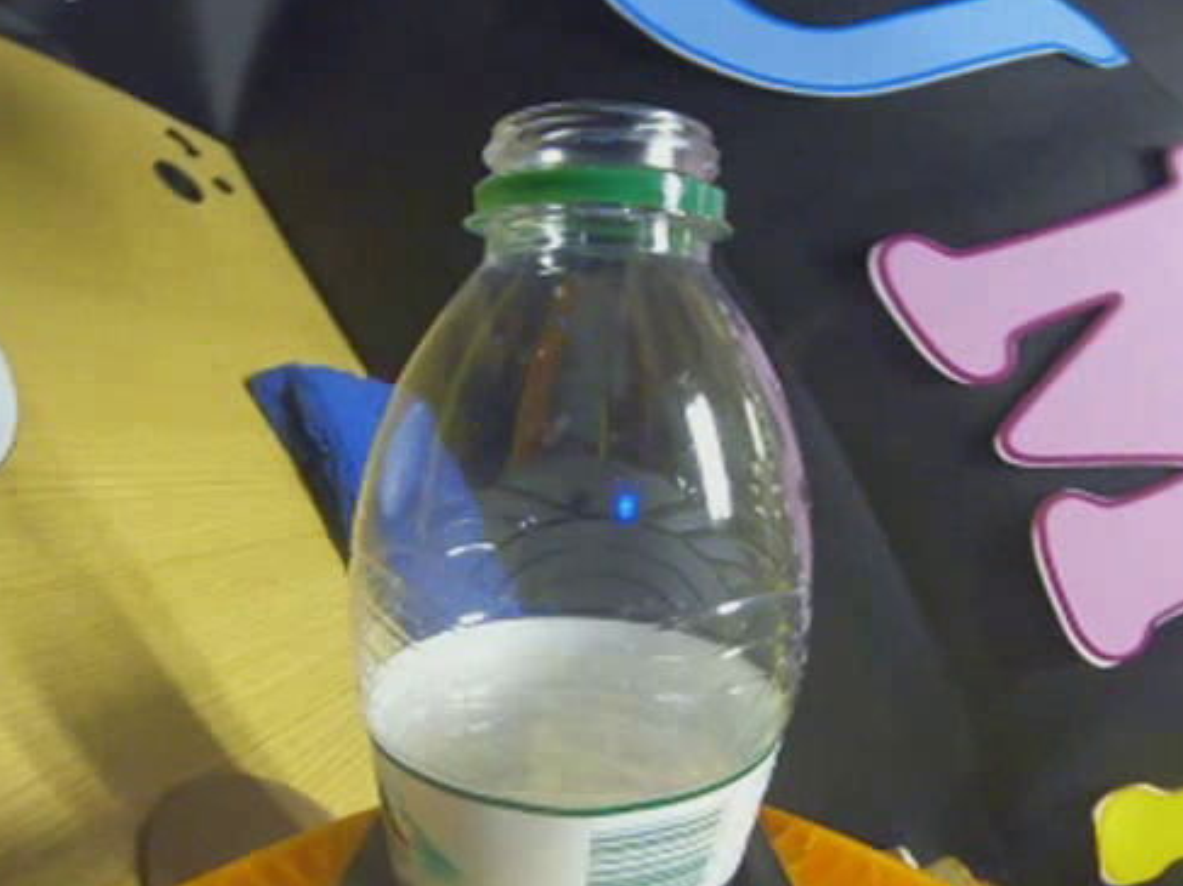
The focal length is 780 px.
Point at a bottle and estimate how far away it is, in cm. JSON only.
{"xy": [576, 583], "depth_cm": 8.8}
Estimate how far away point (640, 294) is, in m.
0.091
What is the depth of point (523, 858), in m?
0.097
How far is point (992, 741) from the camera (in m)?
0.536
